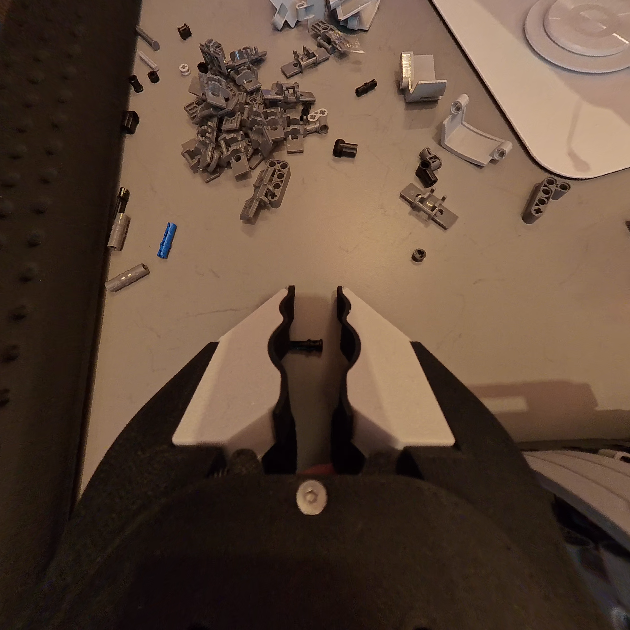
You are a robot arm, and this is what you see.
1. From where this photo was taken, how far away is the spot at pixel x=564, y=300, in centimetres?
15.1cm
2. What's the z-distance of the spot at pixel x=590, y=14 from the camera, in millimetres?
191mm
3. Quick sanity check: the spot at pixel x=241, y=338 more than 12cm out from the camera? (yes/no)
no
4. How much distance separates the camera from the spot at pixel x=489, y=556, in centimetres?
4.3cm
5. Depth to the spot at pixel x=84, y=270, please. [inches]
6.1in
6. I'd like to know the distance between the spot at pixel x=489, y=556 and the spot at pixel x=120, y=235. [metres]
0.218m
